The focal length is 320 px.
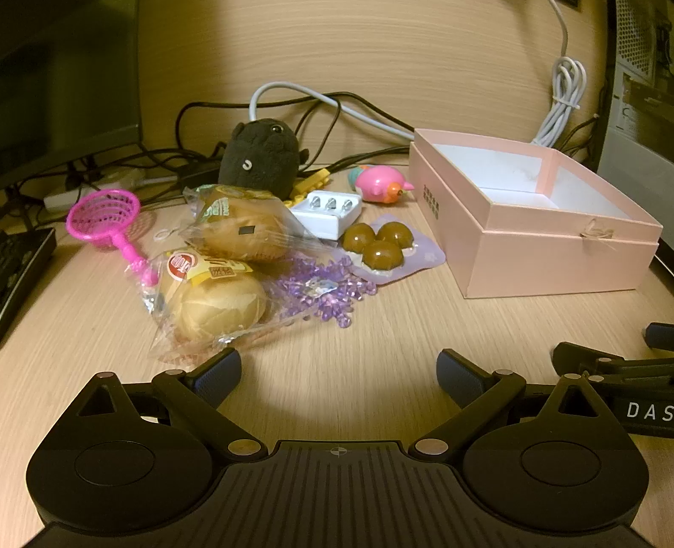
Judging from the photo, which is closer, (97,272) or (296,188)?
(97,272)

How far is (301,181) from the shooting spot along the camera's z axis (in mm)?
308

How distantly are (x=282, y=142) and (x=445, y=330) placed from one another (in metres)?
0.189

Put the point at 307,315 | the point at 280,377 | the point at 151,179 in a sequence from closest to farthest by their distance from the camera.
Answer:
the point at 280,377
the point at 307,315
the point at 151,179

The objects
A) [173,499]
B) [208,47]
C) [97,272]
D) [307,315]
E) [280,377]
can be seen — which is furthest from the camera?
[208,47]

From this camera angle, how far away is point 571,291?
7.37 inches

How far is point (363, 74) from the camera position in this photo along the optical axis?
31.9cm

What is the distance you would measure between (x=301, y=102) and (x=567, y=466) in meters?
0.393

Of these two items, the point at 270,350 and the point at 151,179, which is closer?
the point at 270,350

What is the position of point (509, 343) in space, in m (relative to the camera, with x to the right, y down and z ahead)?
(0.099, 0.039, 0.160)

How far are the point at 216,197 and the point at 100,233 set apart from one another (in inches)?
6.06

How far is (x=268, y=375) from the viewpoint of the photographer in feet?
0.487

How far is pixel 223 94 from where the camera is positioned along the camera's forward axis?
326mm

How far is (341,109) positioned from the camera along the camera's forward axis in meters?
0.332

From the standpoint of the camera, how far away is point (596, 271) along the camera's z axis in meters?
0.175

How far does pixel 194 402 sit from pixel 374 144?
369 millimetres

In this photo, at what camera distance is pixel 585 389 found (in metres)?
0.068

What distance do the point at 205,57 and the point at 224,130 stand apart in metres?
0.102

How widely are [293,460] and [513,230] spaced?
0.162 m

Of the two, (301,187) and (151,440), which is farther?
(301,187)

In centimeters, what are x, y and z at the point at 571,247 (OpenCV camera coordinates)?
(15.1, -1.7, 16.3)

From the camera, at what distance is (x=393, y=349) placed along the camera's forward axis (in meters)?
0.161

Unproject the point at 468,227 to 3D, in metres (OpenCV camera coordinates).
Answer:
(0.078, -0.028, 0.178)
